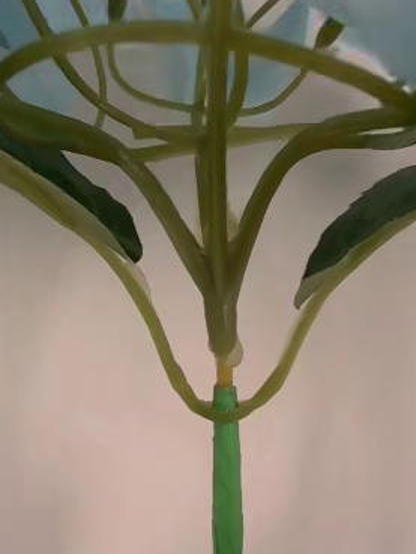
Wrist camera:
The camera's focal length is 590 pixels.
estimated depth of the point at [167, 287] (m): 0.161
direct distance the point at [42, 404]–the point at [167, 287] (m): 0.046
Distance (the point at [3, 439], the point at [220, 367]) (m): 0.062
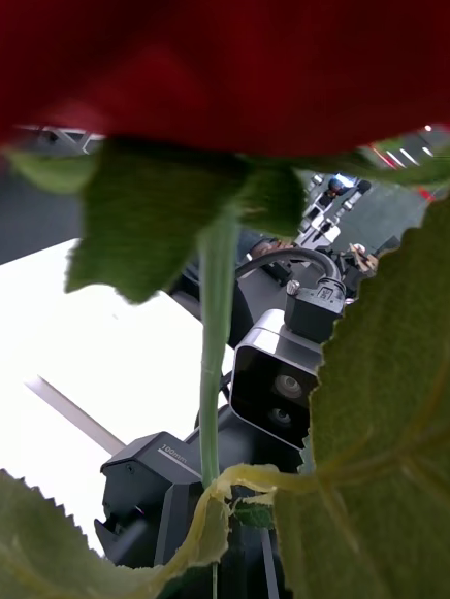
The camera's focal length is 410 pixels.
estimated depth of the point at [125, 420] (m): 0.642
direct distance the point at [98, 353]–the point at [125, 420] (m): 0.139
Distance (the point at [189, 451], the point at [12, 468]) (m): 0.408
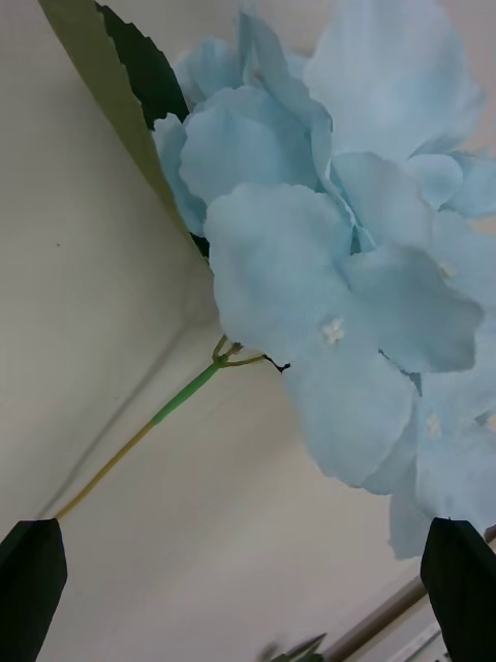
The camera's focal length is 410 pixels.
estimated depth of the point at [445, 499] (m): 0.116
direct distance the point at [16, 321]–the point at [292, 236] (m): 0.116
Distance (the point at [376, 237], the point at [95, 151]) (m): 0.098
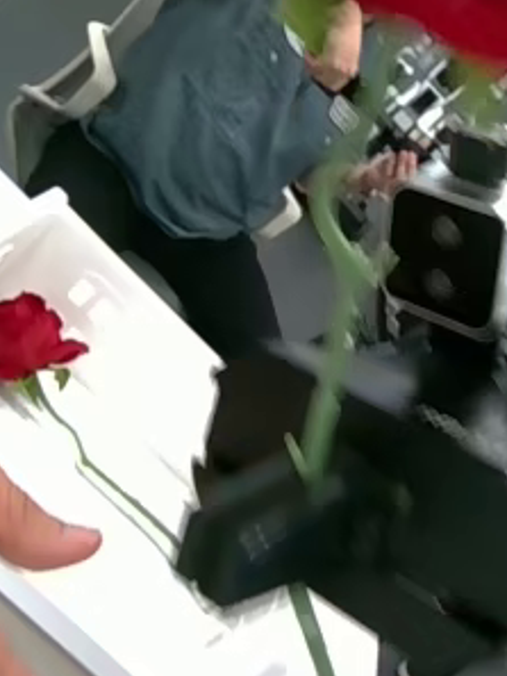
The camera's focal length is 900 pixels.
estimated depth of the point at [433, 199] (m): 0.253
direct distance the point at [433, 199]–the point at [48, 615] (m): 0.467
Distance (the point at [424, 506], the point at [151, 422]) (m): 0.621
